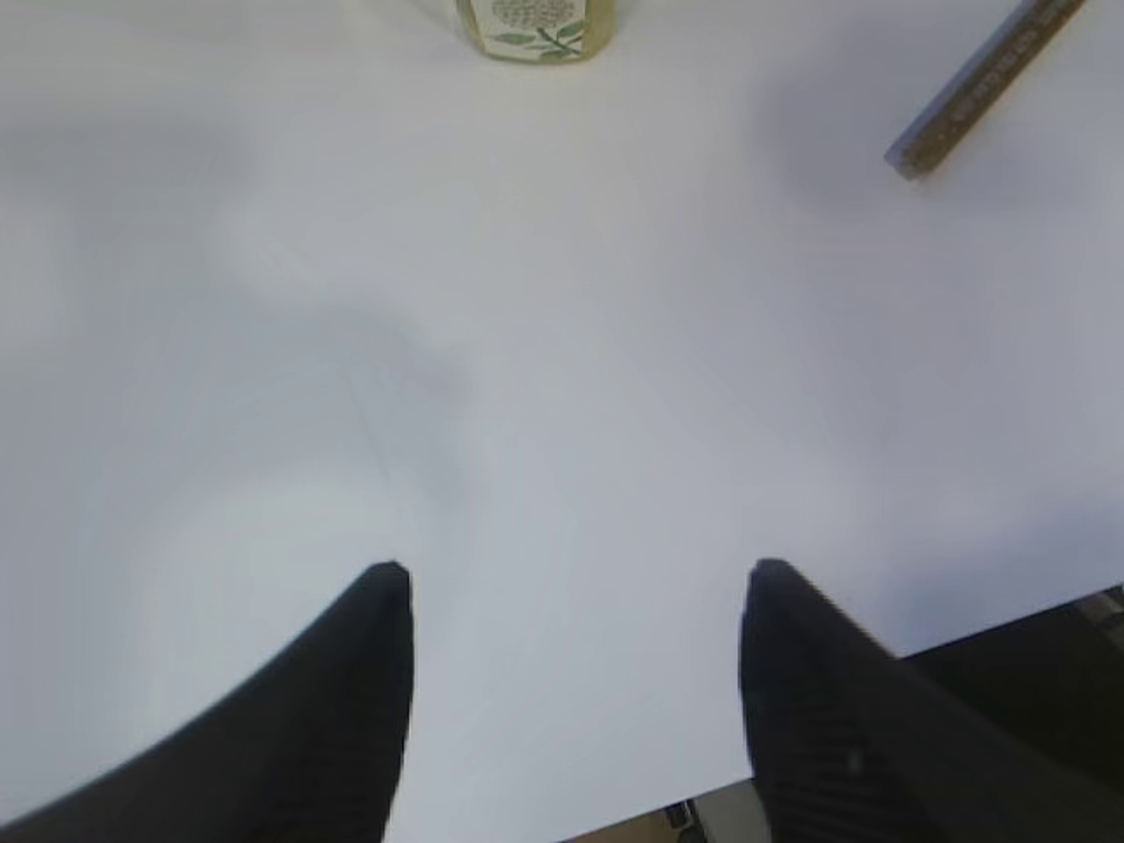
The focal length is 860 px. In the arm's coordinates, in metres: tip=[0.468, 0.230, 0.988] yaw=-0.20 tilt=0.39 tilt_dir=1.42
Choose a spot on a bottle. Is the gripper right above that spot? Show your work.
Bottle: pixel (513, 30)
Where the gripper would land: (581, 488)
Gap right in the picture ≈ -0.025 m
Gap up in the picture ≈ 0.163 m
Picture right, in the arm's axes = (cos(yaw), sin(yaw)) = (cos(-0.20), sin(-0.20)) = (0.980, -0.199)
Picture up, in the arm's axes = (-sin(yaw), cos(yaw)) = (0.199, 0.980)
Move = gap right × picture right + gap up × picture up = -0.025 × (0.980, -0.199) + 0.163 × (0.199, 0.980) = (0.008, 0.165) m
New position = tip + move = (0.468, 0.230) + (0.008, 0.165) = (0.476, 0.395) m
Length of the move = √(0.008² + 0.165²) = 0.165 m
Lined up (within 0.02 m)? 0.165 ≥ 0.02, so no
